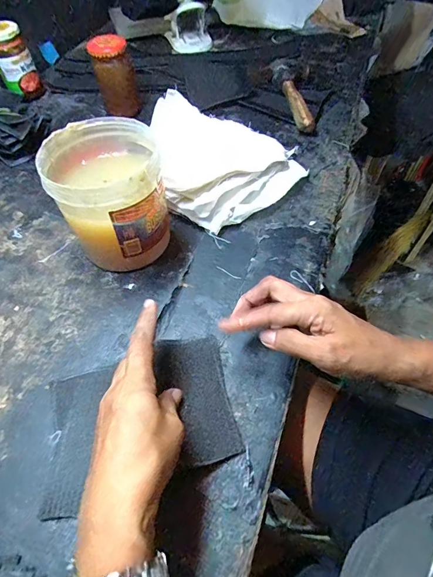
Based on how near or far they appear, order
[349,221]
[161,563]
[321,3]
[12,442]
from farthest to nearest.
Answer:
[349,221] → [321,3] → [12,442] → [161,563]

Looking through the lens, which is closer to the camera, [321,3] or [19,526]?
[19,526]

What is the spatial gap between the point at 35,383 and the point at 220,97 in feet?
1.780

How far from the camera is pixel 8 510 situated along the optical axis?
0.294 m

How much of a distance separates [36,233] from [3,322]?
133 millimetres

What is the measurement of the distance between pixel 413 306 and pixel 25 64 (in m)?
1.263

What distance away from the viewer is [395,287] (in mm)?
1278

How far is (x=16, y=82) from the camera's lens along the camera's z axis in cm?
62.6

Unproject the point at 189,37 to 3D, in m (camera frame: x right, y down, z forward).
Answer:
(-0.058, -0.531, 0.764)

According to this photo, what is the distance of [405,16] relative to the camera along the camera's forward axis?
93.5 cm

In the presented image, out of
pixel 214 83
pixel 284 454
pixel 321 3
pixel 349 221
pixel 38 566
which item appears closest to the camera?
pixel 38 566

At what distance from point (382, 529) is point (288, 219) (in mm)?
343

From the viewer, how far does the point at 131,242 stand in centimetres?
38.6

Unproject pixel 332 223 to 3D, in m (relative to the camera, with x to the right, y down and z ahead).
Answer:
(0.151, -0.085, 0.469)

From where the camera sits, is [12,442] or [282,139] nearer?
[12,442]

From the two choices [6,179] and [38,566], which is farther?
[6,179]

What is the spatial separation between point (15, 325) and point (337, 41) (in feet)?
2.670

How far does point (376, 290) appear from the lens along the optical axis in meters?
1.280

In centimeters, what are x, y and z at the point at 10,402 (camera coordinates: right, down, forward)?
(-19.7, 10.9, 34.6)

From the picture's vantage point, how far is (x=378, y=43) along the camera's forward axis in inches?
40.44

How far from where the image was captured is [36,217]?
1.591 feet

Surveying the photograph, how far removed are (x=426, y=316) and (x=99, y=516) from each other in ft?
4.281

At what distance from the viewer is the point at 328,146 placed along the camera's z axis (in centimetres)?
55.3
